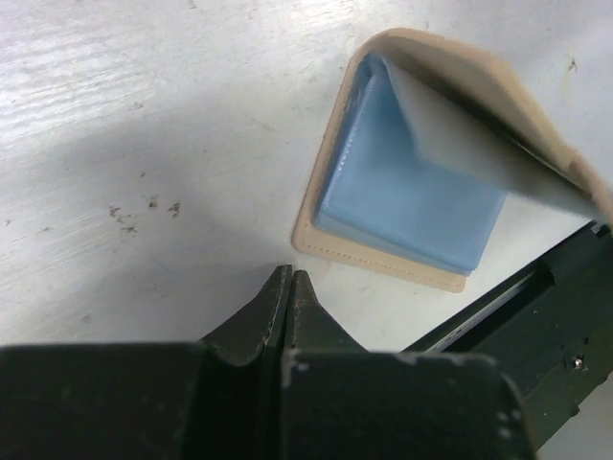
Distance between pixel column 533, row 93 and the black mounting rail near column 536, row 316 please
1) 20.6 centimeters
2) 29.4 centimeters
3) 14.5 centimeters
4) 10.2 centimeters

3

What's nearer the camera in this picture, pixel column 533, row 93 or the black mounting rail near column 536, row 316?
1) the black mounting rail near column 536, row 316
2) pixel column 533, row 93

2

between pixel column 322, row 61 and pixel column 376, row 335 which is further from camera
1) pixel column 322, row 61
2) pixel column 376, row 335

2

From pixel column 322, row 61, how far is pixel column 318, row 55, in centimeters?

0.3 centimeters.

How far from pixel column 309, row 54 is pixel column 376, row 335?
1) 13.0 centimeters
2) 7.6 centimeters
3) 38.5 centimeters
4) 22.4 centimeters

1

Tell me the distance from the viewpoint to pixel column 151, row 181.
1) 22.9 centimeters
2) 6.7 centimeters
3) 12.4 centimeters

3

